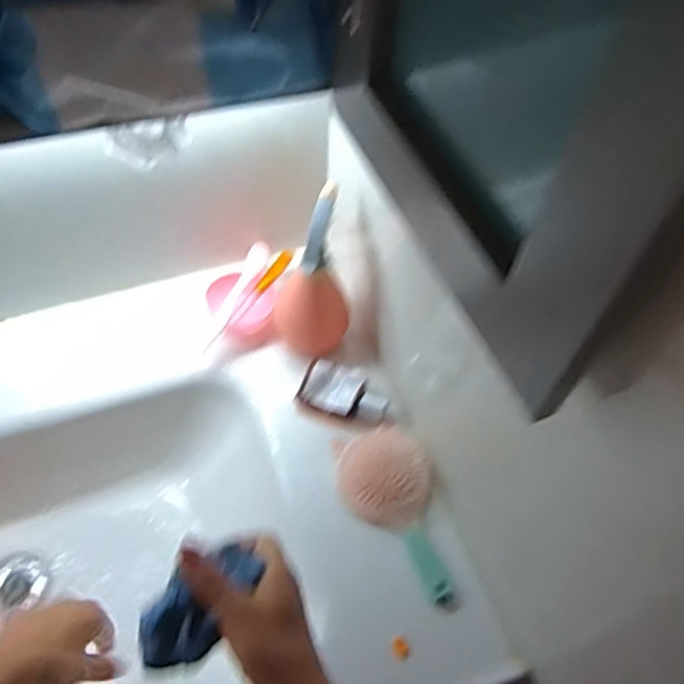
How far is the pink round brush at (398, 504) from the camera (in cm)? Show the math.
Opposite edges: (401, 429), (432, 603)
Real size across the view: about 16.9 cm
Apparent size = sqrt((432 - 401)^2 + (603 - 429)^2) = 177 px
Focal length: about 650 px
Depth = focal length * real size / apparent size = 650 * 16.9 / 177 = 62.1 cm
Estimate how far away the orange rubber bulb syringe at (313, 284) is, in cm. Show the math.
Opposite edges: (322, 187), (338, 349)
Real size across the view: about 16.6 cm
Apparent size = sqrt((338 - 322)^2 + (349 - 187)^2) = 163 px
Depth = focal length * real size / apparent size = 650 * 16.6 / 163 = 66.2 cm
